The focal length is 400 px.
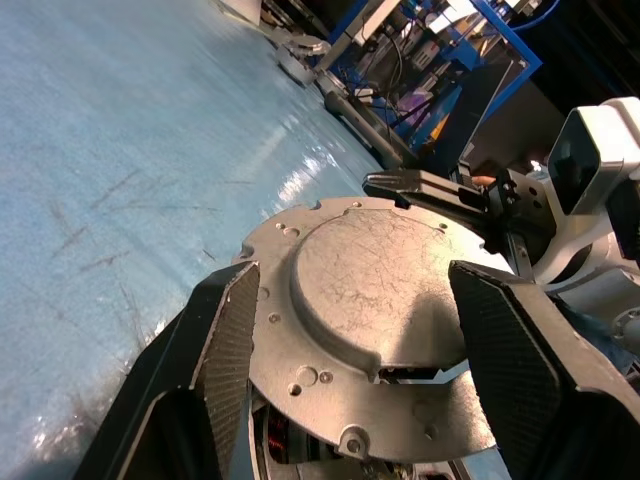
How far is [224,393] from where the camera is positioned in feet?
0.236

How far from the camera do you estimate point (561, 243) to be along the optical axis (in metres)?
0.201

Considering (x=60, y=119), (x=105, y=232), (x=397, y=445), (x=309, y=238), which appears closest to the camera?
(x=397, y=445)

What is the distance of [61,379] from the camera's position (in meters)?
0.100

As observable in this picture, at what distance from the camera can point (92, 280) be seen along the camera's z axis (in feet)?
0.417

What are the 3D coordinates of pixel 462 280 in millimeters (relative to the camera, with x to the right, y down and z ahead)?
(35, 9, 97)

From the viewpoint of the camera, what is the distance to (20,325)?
0.102 meters

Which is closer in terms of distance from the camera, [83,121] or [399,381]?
[399,381]

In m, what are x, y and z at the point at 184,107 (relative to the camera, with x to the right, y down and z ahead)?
(-0.098, -0.097, 0.279)

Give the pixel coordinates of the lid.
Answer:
(376, 331)

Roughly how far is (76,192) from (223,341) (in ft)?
0.374

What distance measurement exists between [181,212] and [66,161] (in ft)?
0.169

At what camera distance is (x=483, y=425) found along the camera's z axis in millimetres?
91

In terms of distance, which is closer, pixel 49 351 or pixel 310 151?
pixel 49 351

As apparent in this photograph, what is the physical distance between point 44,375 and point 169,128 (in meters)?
0.178

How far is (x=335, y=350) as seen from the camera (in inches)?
3.86

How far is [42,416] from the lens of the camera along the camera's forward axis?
0.092m

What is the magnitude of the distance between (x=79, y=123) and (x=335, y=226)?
0.138m
